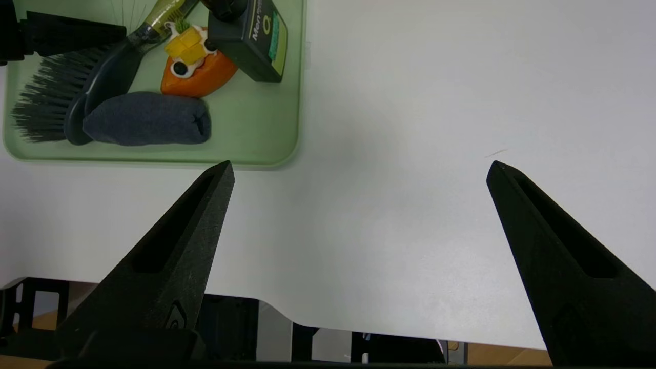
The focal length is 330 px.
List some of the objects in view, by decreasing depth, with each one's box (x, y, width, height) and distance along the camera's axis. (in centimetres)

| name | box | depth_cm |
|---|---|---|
| green plastic tray | [4, 0, 302, 167] | 36.8 |
| black brush | [12, 0, 186, 145] | 35.7 |
| orange toy | [160, 51, 78, 47] | 34.7 |
| rolled dark gray cloth | [83, 92, 128, 54] | 33.6 |
| dark green box | [208, 0, 80, 82] | 27.9 |

